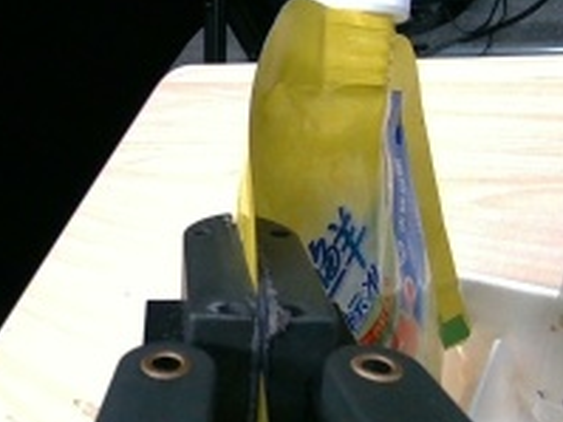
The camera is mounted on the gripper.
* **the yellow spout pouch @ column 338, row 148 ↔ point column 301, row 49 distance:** 2.2 cm.
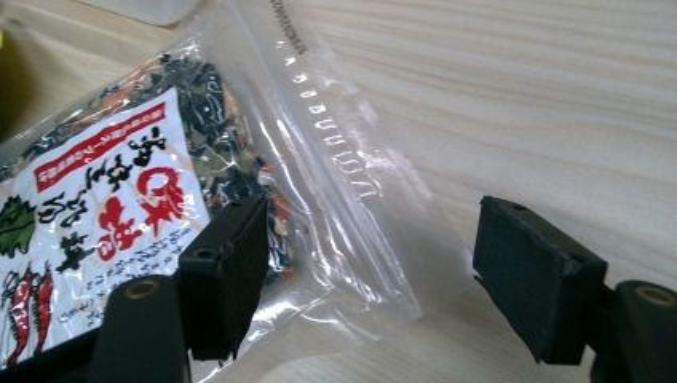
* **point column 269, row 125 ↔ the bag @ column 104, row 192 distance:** 8.1 cm.
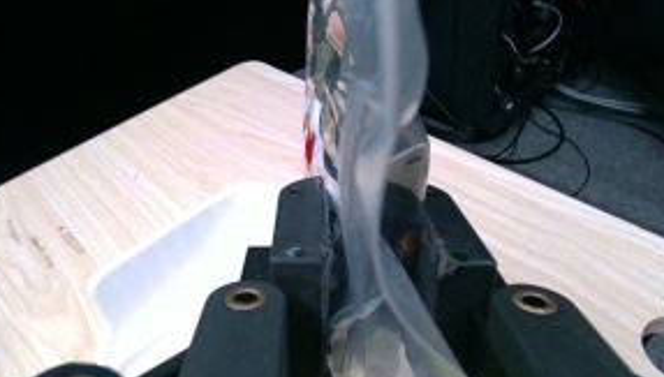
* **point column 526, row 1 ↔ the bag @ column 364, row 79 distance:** 155.7 cm.
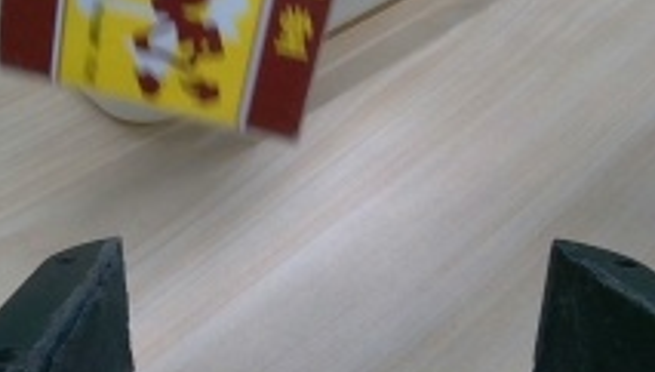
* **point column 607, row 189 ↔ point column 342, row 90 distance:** 10.8 cm.
